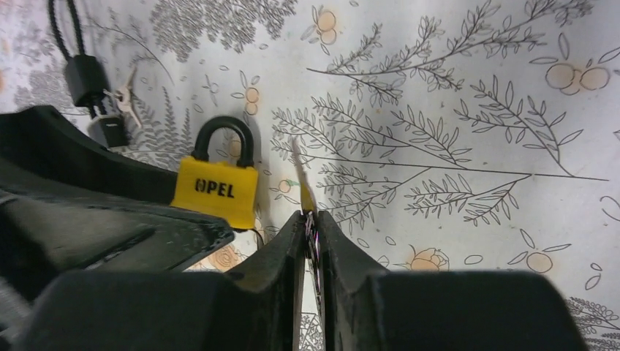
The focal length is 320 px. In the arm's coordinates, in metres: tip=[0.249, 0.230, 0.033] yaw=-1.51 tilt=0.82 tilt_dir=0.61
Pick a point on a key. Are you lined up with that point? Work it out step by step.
Key: at (301, 179)
Spot straight below the gripper: (339, 201)
Offset right in the image ≈ -0.024 m
Offset up in the image ≈ 0.010 m
Image right, in the arm's axes = (cos(yaw), sin(yaw)) = (cos(-1.51), sin(-1.51)) = (0.061, -0.998)
Image up, in the arm's axes = (-sin(yaw), cos(yaw)) = (0.998, 0.061)
Move = offset right × image right + offset up × image up = -0.024 × (0.061, -0.998) + 0.010 × (0.998, 0.061) = (0.009, 0.025) m
New position = tip + move = (0.249, 0.230) + (0.009, 0.025) = (0.258, 0.255) m
Distance to move = √(0.009² + 0.025²) = 0.027 m
Lined up (within 0.02 m)? 0.027 ≥ 0.02, so no
